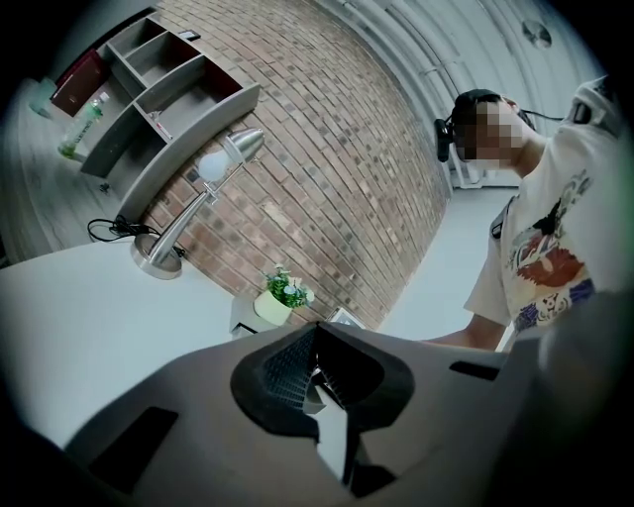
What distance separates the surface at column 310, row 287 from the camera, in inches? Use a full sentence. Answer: Relative to the camera, the surface at column 310, row 287 sits at a depth of 26.3 inches.
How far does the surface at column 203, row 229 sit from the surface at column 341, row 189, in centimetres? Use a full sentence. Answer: As the crow flies, the surface at column 341, row 189 to the surface at column 203, row 229 is 58.4 centimetres.
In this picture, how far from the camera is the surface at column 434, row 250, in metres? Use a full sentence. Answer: Looking through the camera, the surface at column 434, row 250 is about 1.091 metres away.
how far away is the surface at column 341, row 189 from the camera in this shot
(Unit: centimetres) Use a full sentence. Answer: The surface at column 341, row 189 has a depth from the camera of 64.9 centimetres.
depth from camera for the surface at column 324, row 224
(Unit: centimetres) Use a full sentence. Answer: The camera sees the surface at column 324, row 224 at a depth of 64.3 centimetres.
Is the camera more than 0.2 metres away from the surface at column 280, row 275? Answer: Yep
